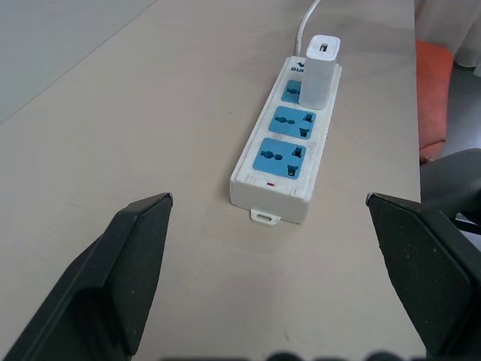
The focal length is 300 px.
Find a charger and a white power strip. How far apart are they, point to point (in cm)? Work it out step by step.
Charger: pixel (321, 54), depth ≈ 23.4 cm
White power strip: pixel (273, 178), depth ≈ 21.6 cm
Offset across the image ≈ 10.6 cm
Depth offset = 23.4 − 21.6 = 1.8 cm
Distance = √(offset across the image² + depth offset²) = √(10.6² + 1.8²) = 10.8 cm
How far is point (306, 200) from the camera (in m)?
0.207
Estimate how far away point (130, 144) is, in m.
0.279
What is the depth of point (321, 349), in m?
0.177
